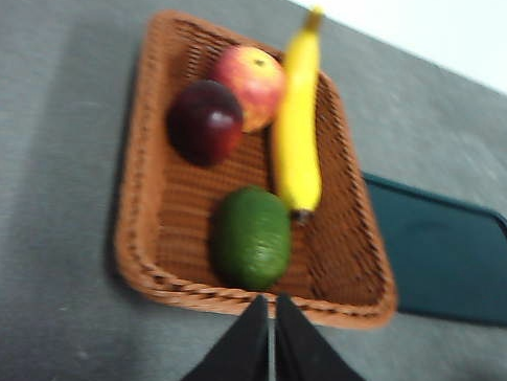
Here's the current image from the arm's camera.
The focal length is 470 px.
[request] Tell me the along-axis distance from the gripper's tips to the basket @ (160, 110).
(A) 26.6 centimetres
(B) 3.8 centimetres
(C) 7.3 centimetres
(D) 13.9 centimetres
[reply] (A) 26.6 centimetres
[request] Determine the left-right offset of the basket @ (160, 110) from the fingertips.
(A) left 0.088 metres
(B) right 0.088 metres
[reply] (A) left 0.088 metres
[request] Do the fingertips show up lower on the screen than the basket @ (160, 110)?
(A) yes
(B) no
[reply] (A) yes
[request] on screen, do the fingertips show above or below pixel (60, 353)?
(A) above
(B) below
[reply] (A) above
